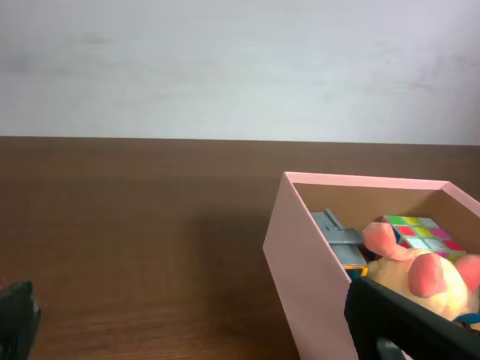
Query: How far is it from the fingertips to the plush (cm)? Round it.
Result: 22
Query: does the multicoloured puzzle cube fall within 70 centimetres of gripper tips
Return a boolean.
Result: True
